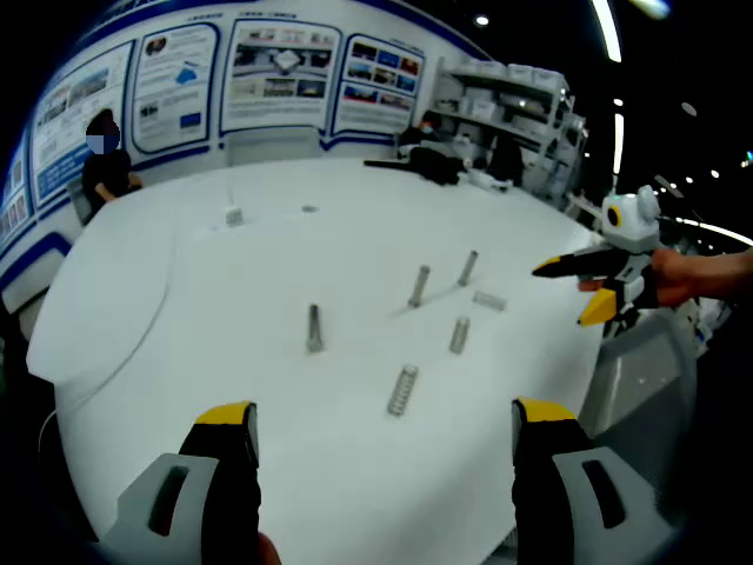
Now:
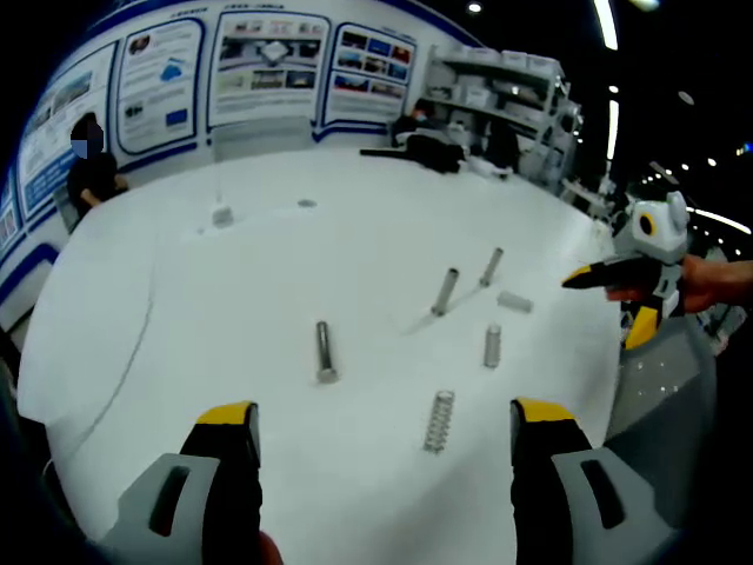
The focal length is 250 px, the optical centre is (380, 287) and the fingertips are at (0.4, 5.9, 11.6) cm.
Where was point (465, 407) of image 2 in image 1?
[429, 383]
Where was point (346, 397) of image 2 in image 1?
[328, 366]
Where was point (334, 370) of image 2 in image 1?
[321, 341]
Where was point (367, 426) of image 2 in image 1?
[342, 389]
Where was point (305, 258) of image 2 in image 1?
[304, 255]
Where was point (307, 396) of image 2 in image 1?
[297, 361]
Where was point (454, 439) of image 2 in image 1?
[416, 408]
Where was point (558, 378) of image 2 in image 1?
[523, 368]
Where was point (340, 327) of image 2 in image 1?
[329, 311]
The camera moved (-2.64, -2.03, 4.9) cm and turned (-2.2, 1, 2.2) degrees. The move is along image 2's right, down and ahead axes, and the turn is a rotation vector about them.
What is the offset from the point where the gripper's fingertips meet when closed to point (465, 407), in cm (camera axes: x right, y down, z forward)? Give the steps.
In image 1: (429, 383)
Lens distortion: too large to triangulate
Depth ≈ 19.1 cm
Right of the camera ≈ 7.4 cm
Down from the camera ≈ 10.5 cm
From the fingertips = (right, down, depth) - fingertips = (7.4, 10.5, 19.1) - (0.4, 5.9, 11.6) = (7.0, 4.6, 7.5) cm
Between the fingers? no
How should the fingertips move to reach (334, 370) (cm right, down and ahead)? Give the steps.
In image 1: (321, 341)
Lens distortion: small
With the camera's turn undone = (321, 341) rotated by (2.2, -1, -2.2) degrees = (319, 334)
Disparity in y = 334 - 370 = -36 px
Pixels from centre = 334 - 287 = 47 px
Depth = (focal length * move down - pixels from centre * move ahead) / disparity = (250 * (-2.03) - 47 * 4.9) / (-36) = (-507.5 - 230.3) / (-36) = -737.8 / (-36) = 20.5 cm
Right of the camera ≈ -4.0 cm
Down from the camera ≈ 7.1 cm
From the fingertips = (right, down, depth) - fingertips = (-4.0, 7.1, 20.5) - (0.4, 5.9, 11.6) = (-4.4, 1.2, 8.9) cm
Between the fingers? no
